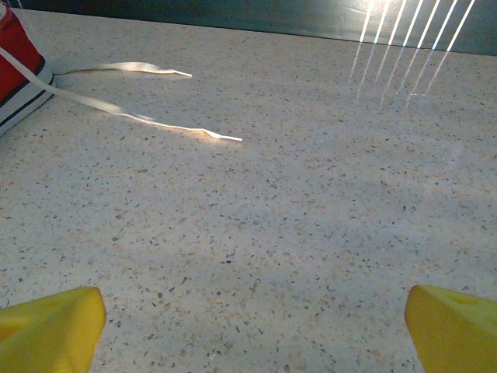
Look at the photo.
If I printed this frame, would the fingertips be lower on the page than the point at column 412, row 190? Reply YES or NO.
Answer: YES
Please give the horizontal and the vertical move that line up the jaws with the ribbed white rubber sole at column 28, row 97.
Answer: left 20.4 centimeters / up 2.6 centimeters
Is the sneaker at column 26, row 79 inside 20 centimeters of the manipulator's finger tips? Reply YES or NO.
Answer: NO
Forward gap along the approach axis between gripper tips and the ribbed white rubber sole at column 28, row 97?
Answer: ~21.3 centimeters
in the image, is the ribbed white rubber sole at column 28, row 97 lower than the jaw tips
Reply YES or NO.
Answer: NO
